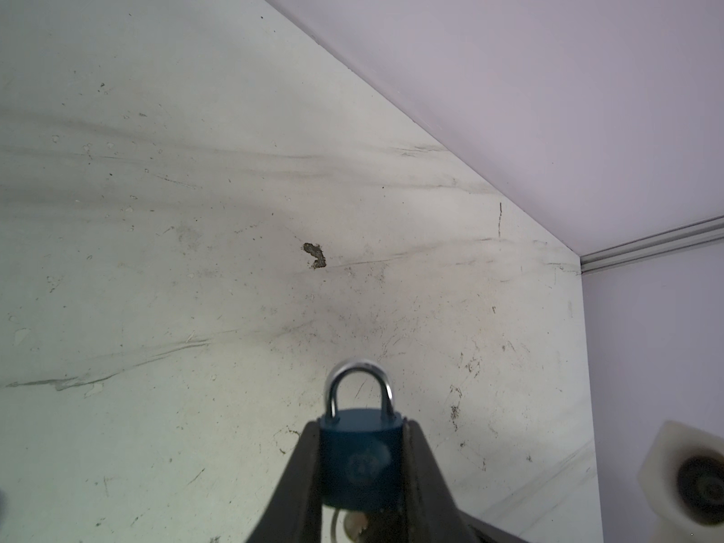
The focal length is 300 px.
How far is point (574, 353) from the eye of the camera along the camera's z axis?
1.874ft

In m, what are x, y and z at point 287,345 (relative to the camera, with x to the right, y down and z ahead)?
(-0.072, 0.066, 0.297)

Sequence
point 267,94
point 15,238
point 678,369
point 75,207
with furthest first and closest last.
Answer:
point 678,369
point 267,94
point 75,207
point 15,238

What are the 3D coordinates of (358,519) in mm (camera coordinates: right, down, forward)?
(-1, 50, 66)

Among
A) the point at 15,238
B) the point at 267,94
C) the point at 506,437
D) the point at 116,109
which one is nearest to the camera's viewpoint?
the point at 15,238

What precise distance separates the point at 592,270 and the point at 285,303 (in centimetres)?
69.9

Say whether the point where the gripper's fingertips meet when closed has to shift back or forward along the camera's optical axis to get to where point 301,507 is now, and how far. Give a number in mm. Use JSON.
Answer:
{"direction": "back", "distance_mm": 36}

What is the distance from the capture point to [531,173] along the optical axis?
542 mm

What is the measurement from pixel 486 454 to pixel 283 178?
0.41 metres

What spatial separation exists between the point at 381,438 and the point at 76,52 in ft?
1.24

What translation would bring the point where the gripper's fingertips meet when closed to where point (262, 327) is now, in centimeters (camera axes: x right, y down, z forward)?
(-9.3, -0.1, 19.4)

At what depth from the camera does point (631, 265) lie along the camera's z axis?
629 mm

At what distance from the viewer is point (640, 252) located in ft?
2.02

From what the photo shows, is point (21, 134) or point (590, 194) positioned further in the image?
point (590, 194)

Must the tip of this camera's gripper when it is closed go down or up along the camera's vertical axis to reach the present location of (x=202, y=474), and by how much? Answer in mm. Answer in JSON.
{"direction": "down", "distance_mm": 97}

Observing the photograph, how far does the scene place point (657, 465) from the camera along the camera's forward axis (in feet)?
0.36

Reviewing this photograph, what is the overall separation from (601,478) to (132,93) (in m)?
0.83

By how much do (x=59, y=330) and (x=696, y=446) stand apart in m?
0.35

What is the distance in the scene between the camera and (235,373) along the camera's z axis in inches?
10.54

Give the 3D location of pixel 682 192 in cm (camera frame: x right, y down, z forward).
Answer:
(53.7, -12.4, 50.6)

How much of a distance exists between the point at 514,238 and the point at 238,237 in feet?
1.56

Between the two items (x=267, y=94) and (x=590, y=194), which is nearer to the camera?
(x=267, y=94)

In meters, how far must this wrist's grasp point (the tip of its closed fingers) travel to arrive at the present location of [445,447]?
0.32

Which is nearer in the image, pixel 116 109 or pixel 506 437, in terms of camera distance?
pixel 116 109

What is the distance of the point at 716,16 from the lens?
0.32 metres

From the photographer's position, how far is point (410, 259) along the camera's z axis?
409mm

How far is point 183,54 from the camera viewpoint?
31.2 centimetres
